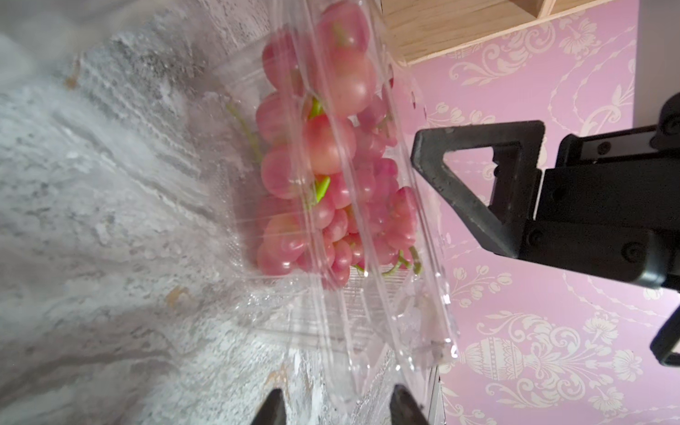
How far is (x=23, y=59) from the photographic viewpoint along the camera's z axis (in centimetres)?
7.7

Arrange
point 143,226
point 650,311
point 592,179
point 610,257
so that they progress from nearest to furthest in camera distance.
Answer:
point 143,226 < point 610,257 < point 592,179 < point 650,311

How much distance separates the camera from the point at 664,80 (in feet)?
0.435

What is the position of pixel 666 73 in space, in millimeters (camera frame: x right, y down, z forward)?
(136, -54, 131)

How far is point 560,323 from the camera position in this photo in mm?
528

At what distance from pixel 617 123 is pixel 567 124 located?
0.064 metres

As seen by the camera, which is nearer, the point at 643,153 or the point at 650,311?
the point at 643,153

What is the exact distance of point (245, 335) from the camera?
0.438ft

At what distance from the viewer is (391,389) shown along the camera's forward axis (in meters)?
0.316

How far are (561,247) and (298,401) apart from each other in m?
0.151

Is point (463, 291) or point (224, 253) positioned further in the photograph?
point (463, 291)

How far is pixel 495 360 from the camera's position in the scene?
573 millimetres

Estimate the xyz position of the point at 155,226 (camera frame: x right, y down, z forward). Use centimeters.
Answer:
(-6.2, 0.5, 10.3)

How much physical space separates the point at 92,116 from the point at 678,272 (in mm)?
206

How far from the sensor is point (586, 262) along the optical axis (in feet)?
0.431

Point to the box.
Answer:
(379, 327)

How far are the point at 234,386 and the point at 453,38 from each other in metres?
0.493

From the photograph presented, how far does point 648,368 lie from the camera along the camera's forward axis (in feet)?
1.601
